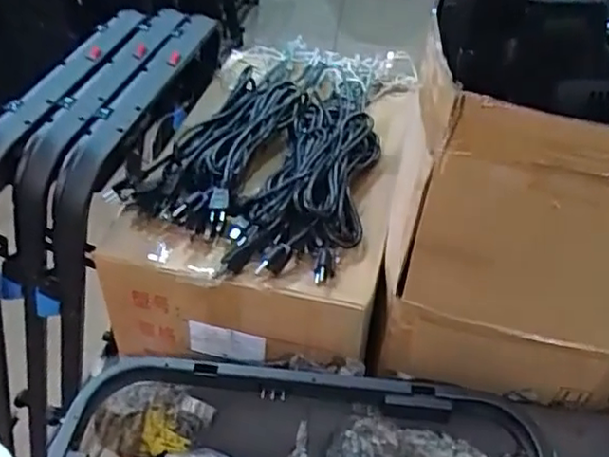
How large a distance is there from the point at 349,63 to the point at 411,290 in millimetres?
529

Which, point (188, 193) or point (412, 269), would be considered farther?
point (188, 193)

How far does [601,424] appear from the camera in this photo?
2.379ft

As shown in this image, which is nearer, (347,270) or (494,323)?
(494,323)

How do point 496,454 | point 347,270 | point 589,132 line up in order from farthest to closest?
1. point 347,270
2. point 496,454
3. point 589,132

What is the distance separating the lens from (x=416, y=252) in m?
0.673

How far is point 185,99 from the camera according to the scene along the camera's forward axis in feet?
3.774

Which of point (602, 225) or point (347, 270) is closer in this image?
point (602, 225)

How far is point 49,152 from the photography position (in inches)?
31.12

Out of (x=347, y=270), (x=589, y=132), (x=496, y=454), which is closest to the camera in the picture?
(x=589, y=132)

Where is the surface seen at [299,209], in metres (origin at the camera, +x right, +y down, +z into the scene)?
(-0.007, -0.024, 0.814)

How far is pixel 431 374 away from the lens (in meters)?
0.782

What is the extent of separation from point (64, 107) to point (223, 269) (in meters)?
0.294

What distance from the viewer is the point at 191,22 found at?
3.310ft

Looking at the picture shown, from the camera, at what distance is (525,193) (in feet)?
1.874

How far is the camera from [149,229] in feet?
2.719

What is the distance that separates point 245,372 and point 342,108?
0.485 metres

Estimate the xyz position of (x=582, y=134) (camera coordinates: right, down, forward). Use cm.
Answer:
(22.3, -7.6, 52.0)

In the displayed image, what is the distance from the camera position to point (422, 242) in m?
0.659

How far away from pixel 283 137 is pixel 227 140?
115mm

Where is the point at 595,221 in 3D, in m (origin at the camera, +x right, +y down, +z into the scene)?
(0.254, -0.006, 0.567)

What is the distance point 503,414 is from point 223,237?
389 mm

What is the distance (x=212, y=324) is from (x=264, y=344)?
0.230ft
